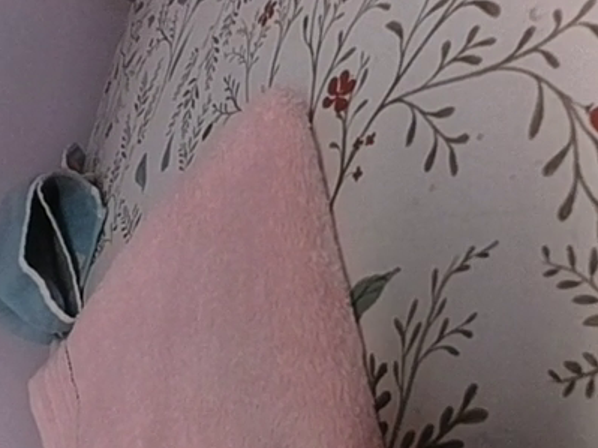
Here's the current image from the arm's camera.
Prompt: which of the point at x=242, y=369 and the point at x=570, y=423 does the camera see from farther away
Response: The point at x=242, y=369, I'd say.

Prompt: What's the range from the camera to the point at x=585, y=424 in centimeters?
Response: Around 7.7 cm.

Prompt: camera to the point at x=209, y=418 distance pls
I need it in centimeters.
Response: 15.9 cm from the camera.

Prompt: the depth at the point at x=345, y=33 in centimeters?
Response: Maybe 17.1 cm.

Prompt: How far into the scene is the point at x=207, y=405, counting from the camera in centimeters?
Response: 16.1 cm from the camera.

